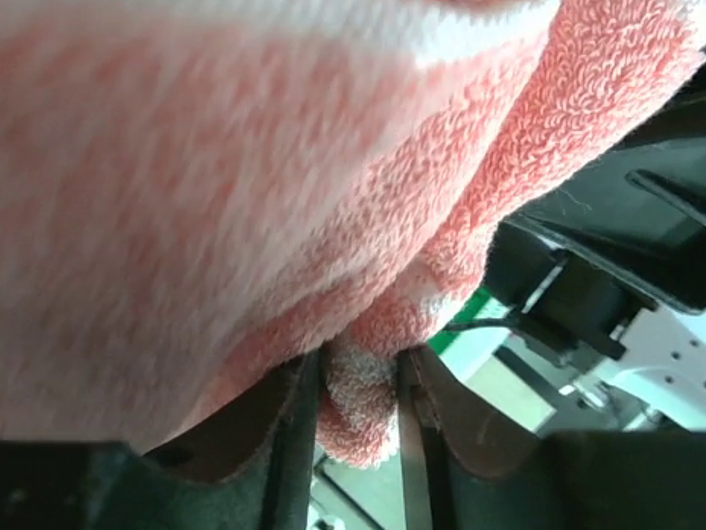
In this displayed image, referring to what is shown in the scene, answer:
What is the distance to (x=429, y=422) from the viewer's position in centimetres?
8.5

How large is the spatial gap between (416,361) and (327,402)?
37 millimetres

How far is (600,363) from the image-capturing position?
43.2 cm

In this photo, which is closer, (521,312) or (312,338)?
(312,338)

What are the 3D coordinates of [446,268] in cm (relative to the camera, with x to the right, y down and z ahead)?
(2.0, 0.1, 12.5)

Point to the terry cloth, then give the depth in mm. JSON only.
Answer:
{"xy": [190, 168], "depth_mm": 87}

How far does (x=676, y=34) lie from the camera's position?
0.099 m

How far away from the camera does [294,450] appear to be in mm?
87

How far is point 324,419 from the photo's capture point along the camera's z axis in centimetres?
14.8

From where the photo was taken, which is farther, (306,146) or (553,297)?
(553,297)

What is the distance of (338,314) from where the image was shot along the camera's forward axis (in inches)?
4.90

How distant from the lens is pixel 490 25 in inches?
3.59

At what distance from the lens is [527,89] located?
0.356 ft

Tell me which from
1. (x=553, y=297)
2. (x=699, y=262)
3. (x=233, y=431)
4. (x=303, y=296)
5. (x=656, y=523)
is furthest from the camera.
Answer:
(x=553, y=297)

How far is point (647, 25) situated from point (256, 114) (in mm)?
68

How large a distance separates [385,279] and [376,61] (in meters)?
0.047

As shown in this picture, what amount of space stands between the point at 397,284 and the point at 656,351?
367mm

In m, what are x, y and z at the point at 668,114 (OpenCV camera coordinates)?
(0.069, -0.033, 0.127)
